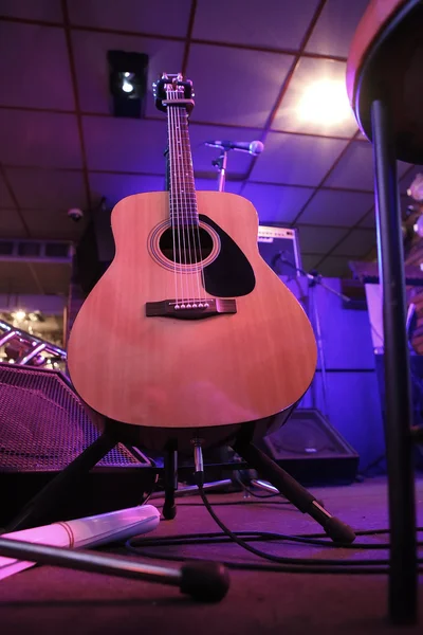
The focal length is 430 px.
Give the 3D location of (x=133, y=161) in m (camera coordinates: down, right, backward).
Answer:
(-1.21, -0.60, -3.33)

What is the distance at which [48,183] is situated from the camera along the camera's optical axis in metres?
3.53

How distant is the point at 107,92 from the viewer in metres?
2.73

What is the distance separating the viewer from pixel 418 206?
3820 mm

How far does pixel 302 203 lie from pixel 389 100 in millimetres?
3641

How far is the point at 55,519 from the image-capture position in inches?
34.7

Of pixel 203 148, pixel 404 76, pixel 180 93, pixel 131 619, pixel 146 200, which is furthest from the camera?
pixel 203 148

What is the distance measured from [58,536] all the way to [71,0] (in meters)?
2.53

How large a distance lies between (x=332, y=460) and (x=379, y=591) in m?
1.87

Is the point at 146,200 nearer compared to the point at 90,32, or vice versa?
the point at 146,200

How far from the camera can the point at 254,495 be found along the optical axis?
171 cm

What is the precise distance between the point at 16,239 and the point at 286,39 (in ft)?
10.5

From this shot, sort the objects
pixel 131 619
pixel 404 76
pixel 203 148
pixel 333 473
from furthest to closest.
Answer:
pixel 203 148
pixel 333 473
pixel 404 76
pixel 131 619

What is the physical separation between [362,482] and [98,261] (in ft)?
8.52

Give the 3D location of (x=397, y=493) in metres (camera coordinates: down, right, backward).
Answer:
(0.17, 0.18, -0.41)

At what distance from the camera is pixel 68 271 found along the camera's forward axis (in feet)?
16.0

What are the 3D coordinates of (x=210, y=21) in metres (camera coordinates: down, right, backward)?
(-1.61, 0.00, -2.34)

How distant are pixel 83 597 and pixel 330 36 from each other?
283 centimetres

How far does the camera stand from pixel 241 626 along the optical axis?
0.41 meters

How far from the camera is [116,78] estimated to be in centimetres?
258

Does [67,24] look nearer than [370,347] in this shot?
Yes

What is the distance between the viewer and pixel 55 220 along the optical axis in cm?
406
